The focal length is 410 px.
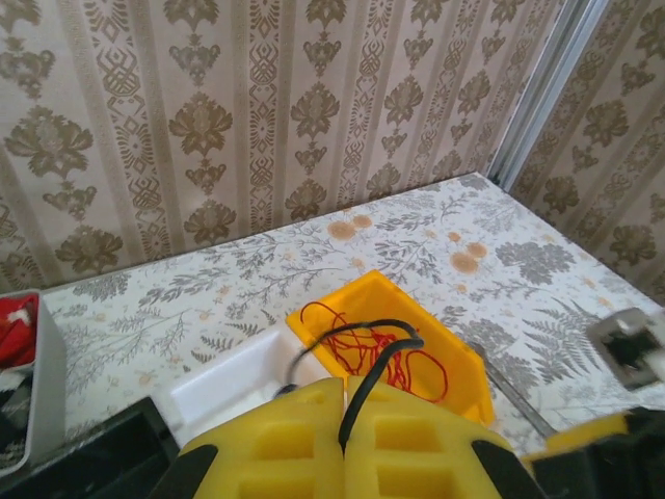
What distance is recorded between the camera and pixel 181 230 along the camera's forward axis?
515 millimetres

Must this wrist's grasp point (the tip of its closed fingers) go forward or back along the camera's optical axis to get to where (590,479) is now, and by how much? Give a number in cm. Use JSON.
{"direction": "forward", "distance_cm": 11.9}

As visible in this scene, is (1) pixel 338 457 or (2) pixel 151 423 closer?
(1) pixel 338 457

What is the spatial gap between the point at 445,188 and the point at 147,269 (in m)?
0.496

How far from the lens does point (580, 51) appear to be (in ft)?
2.063

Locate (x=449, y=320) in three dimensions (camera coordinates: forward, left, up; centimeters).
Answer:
(49.7, -13.9, -8.7)

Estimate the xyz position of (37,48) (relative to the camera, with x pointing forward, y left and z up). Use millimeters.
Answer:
(327, 243, 164)

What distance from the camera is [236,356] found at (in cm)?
33.5

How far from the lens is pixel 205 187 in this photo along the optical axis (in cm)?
49.4

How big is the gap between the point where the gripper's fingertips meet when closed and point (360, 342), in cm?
34.2

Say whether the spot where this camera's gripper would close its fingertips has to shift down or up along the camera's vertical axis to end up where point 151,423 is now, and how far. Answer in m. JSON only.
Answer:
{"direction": "down", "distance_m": 0.089}

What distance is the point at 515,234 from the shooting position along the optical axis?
0.647m

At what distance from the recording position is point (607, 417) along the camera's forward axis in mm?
272

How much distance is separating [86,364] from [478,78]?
634mm

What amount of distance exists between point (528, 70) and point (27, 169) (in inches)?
27.92

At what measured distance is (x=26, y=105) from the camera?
0.348 metres

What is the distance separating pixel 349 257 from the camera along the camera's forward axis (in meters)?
0.554

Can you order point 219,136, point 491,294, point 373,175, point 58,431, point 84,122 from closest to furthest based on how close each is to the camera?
point 58,431 < point 84,122 < point 219,136 < point 491,294 < point 373,175

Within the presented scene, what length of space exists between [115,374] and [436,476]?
409 millimetres

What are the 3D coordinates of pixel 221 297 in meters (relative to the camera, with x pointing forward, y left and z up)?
(0.473, 0.133, -0.056)

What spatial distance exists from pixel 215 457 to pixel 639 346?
23.8 cm

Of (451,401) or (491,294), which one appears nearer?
(451,401)

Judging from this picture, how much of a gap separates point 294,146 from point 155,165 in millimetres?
171

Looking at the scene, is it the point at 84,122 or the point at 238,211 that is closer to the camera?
the point at 84,122

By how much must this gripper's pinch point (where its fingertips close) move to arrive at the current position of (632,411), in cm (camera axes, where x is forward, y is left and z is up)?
(17.2, -19.4, -7.2)

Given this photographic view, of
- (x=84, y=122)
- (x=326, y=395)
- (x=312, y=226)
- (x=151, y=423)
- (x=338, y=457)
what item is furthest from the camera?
(x=312, y=226)

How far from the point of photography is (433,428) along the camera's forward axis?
69 millimetres
